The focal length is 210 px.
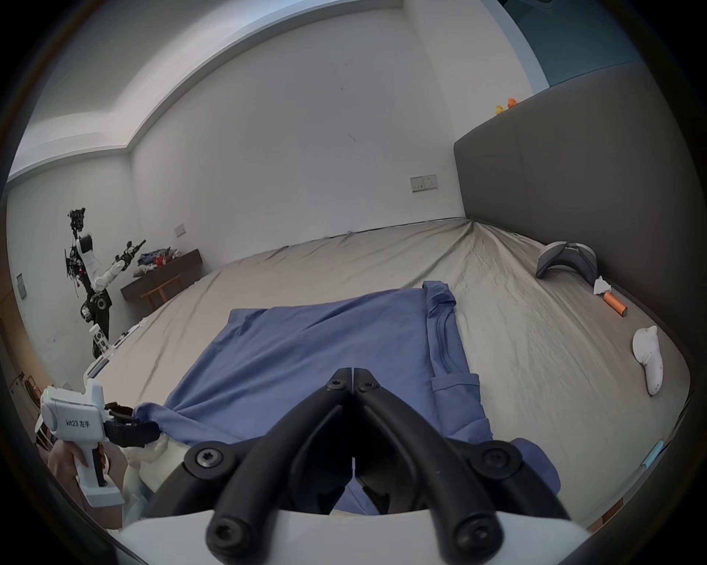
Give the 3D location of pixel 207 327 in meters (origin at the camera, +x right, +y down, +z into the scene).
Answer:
(-0.457, 0.140, 0.543)

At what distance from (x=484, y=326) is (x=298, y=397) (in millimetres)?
312

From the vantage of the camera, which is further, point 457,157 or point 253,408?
point 457,157

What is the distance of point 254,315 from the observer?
52.1cm

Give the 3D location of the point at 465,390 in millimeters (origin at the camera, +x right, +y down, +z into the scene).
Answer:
(124, 120, 190)

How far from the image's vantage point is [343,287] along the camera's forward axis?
596 mm

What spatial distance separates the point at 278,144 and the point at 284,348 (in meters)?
1.413

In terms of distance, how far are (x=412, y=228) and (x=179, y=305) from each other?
1.347 metres

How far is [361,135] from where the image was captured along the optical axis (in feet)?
3.686

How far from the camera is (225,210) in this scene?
1.421 m

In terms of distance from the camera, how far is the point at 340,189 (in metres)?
1.286

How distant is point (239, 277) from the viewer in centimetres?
102.7

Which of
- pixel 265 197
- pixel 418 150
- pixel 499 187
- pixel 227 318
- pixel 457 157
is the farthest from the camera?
pixel 265 197

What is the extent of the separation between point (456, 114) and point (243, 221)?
1.677 m

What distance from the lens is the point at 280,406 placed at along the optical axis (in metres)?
0.251

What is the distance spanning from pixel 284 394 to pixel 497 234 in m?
0.893

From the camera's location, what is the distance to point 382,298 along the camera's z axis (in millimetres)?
436

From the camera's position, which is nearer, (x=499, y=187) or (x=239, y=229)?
(x=499, y=187)

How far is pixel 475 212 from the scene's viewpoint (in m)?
1.019

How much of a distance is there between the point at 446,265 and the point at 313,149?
116.7 cm

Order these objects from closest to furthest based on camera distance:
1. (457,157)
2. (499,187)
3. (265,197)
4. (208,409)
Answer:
(208,409)
(499,187)
(457,157)
(265,197)

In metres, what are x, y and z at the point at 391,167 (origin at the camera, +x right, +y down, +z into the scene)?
(0.241, -0.735, 1.193)

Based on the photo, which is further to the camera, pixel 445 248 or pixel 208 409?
pixel 445 248
